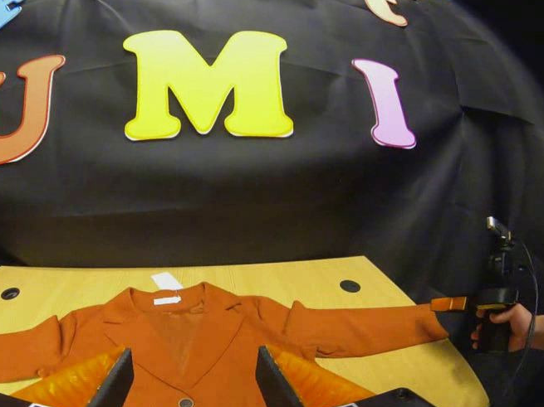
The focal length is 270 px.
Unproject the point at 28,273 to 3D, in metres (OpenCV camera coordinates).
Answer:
(-0.660, 0.199, 0.477)

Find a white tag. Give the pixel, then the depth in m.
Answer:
(167,280), 0.558 m

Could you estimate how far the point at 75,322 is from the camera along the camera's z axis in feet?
1.163

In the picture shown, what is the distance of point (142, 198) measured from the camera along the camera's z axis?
0.515 metres

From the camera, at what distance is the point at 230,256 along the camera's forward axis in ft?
2.119

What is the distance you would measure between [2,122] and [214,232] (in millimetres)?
621

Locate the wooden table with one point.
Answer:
(419,370)

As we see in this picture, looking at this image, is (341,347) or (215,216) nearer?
(341,347)

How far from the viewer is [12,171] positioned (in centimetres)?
38.8

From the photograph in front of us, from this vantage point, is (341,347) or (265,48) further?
(265,48)

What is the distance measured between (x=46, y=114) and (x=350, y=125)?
686 millimetres

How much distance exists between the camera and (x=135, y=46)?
0.419 metres

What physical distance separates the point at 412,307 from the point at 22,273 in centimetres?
102.5

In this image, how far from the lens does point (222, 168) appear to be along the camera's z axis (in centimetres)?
54.8

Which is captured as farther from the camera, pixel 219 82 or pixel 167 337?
pixel 219 82

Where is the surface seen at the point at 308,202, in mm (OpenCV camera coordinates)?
(89, -4, 636)

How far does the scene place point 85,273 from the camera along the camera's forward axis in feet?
1.752

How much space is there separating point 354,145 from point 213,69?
0.368 metres

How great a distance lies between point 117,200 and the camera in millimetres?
498
